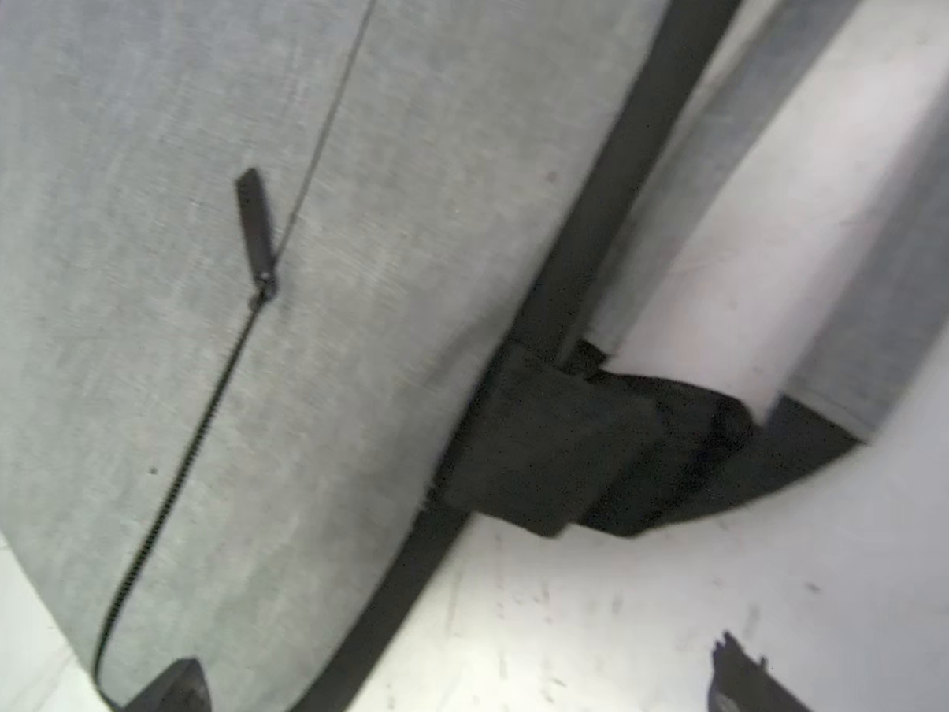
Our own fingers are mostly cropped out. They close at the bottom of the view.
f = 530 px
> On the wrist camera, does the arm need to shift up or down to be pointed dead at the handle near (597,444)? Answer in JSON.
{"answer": "up"}
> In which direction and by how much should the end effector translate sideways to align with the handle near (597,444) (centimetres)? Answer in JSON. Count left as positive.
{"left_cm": -3}
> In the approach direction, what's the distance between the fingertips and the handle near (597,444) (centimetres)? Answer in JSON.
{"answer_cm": 3}
